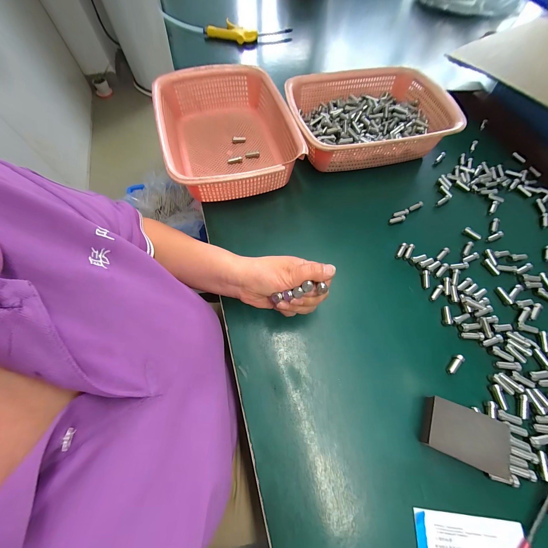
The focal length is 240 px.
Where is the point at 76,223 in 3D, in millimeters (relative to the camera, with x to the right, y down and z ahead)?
(-155, -40, 187)

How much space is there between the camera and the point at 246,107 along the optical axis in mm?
534

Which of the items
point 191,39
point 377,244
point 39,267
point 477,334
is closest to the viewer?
point 39,267

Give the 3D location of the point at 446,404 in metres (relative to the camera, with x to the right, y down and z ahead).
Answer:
(0.191, 0.144, 0.263)

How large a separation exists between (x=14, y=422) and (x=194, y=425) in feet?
0.38

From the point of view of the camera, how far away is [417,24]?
79.7cm

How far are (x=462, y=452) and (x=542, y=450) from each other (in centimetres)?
10.0

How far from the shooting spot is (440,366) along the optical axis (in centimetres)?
30.6

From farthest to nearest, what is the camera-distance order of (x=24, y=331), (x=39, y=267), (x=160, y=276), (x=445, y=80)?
(x=445, y=80) → (x=160, y=276) → (x=39, y=267) → (x=24, y=331)

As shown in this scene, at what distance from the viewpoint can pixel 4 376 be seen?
0.13 m

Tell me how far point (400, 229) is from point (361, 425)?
0.975ft

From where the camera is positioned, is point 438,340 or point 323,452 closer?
point 323,452

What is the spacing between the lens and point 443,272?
1.168 feet

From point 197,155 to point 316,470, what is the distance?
1.785 ft

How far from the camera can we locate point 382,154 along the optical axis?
416 millimetres

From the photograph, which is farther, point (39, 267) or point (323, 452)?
point (323, 452)

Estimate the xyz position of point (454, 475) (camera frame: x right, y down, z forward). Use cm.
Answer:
(19.4, 21.7, 25.5)

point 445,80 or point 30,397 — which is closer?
point 30,397

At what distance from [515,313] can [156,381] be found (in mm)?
457

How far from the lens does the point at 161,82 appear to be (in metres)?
0.44

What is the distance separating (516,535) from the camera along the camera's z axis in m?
0.23

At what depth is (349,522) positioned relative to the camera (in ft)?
0.78

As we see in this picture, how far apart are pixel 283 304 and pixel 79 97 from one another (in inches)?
110.18
